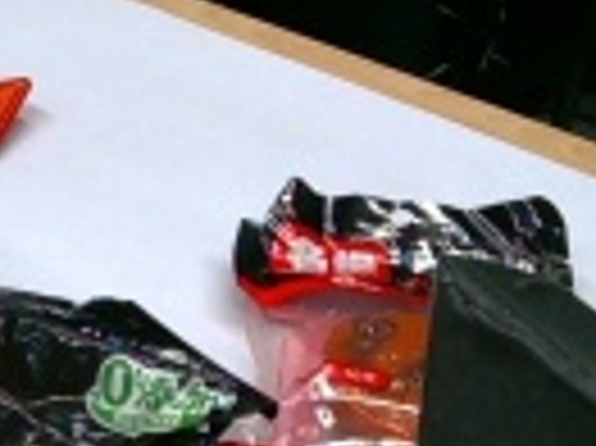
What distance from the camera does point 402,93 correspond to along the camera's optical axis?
0.571 m

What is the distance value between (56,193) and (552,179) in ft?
0.708

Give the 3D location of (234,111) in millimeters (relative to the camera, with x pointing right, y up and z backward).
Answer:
(-33, 55, -494)

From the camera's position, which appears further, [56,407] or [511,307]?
[56,407]

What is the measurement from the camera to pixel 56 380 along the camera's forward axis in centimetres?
26.9

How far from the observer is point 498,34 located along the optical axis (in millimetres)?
2031

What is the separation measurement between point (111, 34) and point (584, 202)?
0.894 feet

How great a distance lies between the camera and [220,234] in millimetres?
396

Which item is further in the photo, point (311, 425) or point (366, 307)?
point (366, 307)

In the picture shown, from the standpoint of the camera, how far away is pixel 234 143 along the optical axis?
465 millimetres

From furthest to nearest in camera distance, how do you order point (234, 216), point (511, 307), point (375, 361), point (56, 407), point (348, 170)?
1. point (348, 170)
2. point (234, 216)
3. point (375, 361)
4. point (56, 407)
5. point (511, 307)

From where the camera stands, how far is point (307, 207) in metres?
0.383

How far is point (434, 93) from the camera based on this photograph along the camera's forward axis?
0.579 meters

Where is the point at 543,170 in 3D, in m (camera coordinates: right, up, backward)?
(0.105, 0.023, -0.472)

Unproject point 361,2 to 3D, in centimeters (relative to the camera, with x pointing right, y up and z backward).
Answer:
(9.8, 37.2, -174.7)

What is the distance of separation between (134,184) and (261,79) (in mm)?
133

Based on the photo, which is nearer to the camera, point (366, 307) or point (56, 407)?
point (56, 407)

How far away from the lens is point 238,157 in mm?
454

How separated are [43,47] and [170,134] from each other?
0.408 ft

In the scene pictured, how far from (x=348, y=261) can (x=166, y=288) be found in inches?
2.63

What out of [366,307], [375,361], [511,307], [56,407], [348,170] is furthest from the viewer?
[348,170]

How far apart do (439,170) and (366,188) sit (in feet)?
0.130

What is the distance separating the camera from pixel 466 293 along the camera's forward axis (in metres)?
0.096
